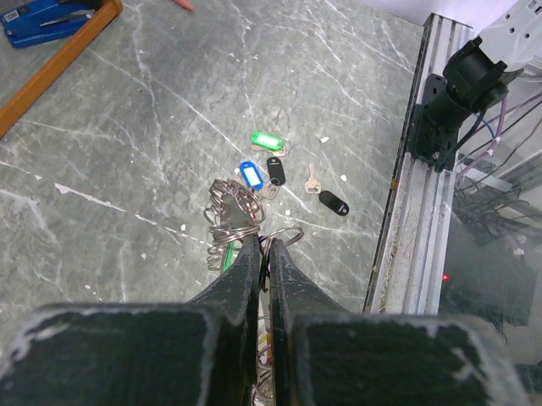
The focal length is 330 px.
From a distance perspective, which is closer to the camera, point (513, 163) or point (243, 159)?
point (243, 159)

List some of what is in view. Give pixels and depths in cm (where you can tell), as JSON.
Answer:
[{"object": "metal rail", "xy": [415, 211], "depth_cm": 49.7}, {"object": "rings", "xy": [235, 233]}]

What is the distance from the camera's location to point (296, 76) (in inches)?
22.45

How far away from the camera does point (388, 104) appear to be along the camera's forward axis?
1.895ft

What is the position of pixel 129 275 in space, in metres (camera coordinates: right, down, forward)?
(-0.169, 0.084, 0.398)

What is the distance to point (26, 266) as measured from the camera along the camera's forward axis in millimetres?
383

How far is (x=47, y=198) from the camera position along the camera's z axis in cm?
41.9

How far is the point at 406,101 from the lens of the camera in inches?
23.11

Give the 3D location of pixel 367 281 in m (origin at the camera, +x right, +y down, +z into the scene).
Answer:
(0.129, 0.101, 0.441)

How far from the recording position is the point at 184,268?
41.1cm

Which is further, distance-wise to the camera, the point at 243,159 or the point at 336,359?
the point at 243,159

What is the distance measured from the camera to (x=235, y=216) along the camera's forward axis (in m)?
0.18

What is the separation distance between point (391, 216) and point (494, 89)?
0.730 ft

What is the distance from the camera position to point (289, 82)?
0.56 meters

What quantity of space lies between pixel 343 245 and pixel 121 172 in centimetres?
31.9

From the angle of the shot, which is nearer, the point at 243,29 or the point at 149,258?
the point at 149,258

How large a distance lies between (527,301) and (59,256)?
0.67 m

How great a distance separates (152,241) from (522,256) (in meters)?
0.59
